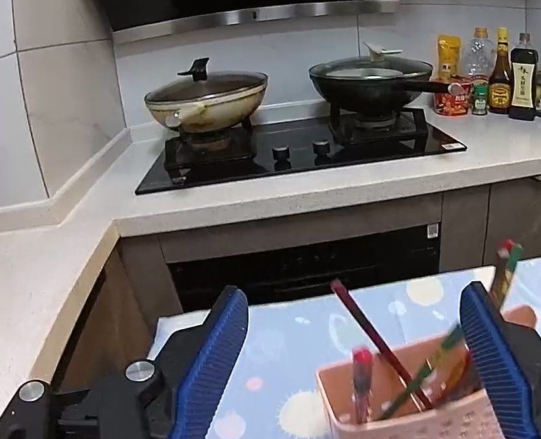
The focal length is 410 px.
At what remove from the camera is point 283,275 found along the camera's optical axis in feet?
2.790

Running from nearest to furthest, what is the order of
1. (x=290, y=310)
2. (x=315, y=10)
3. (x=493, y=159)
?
1. (x=290, y=310)
2. (x=493, y=159)
3. (x=315, y=10)

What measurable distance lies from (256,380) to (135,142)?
101.8cm

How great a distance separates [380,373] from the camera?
0.285m

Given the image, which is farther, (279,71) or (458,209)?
(279,71)

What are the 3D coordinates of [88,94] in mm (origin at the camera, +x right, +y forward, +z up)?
(-499, 969, 313)

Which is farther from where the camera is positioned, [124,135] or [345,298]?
[124,135]

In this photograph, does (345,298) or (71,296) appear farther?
(71,296)

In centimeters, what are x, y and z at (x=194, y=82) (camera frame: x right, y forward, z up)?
(-19.4, 93.4, 32.5)

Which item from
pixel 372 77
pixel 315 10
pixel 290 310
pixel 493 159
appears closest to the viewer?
pixel 290 310

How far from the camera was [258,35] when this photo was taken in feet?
3.772

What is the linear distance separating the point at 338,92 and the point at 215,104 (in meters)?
0.298

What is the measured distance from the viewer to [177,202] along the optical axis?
79.1cm

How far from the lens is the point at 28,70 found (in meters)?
0.667

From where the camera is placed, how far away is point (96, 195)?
889mm

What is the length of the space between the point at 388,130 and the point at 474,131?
24.4 cm

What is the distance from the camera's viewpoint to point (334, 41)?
1.167 meters

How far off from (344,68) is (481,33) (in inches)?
22.30

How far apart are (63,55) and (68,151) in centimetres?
22.5

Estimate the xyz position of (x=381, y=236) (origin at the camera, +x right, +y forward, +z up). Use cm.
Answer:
(23.0, 82.3, -3.6)

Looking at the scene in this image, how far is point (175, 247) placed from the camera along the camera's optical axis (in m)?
0.803

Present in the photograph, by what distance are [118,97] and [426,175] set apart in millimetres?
968

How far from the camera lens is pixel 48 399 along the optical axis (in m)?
0.079
